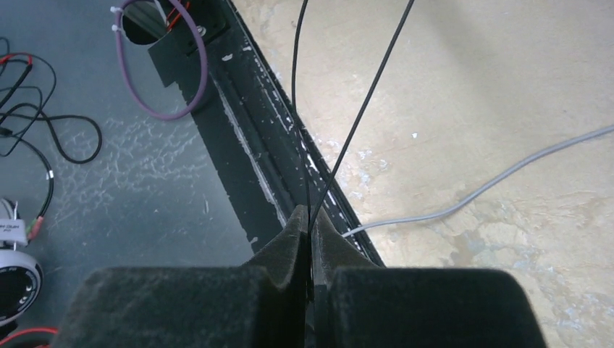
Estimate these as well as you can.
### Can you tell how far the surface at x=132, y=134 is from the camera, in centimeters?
~42.5 centimeters

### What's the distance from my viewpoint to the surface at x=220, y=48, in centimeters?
~40.3 centimeters

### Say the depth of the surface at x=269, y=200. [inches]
~14.3 inches

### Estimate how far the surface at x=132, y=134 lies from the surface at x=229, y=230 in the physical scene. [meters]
~0.196 meters

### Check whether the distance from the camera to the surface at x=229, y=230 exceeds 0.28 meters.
Yes

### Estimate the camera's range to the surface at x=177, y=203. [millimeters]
~397 millimeters

